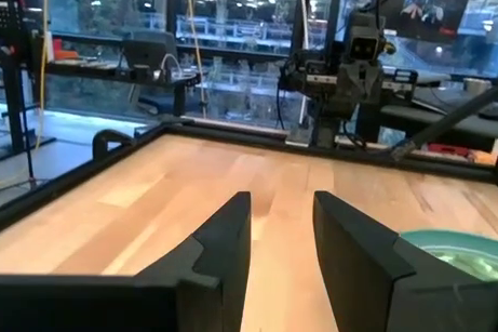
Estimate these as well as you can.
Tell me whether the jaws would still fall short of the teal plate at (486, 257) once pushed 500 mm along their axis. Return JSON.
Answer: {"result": false}
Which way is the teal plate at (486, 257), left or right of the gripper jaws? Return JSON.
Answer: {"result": "right"}
